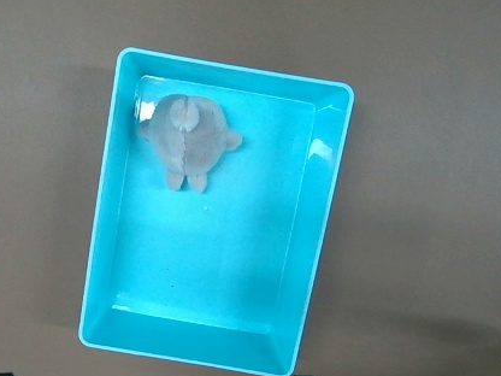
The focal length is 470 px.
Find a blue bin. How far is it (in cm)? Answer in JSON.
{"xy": [104, 245], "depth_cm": 54.7}
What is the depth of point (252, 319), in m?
0.614
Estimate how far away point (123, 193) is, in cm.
59.1
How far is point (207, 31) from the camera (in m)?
0.558
